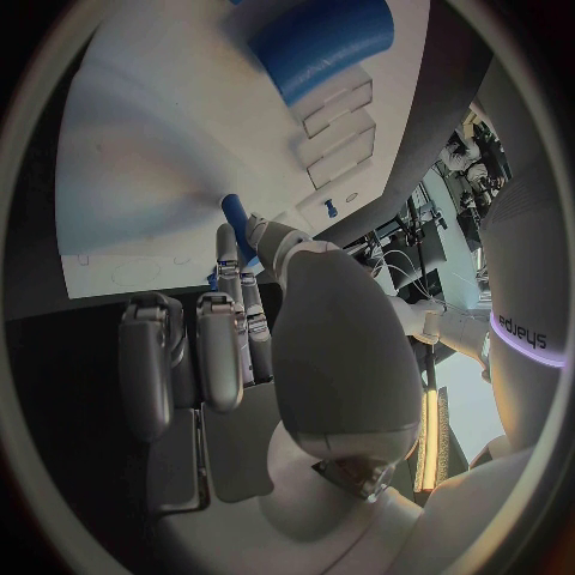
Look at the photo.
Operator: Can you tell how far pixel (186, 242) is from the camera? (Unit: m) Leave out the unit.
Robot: 0.159
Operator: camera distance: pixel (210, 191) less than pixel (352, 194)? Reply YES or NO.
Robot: YES
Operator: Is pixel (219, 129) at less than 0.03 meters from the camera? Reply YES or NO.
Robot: NO
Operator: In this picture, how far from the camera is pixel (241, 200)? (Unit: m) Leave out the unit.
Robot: 0.148
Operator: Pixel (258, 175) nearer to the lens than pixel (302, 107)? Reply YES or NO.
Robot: NO
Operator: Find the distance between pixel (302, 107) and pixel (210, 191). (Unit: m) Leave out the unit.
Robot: 0.088
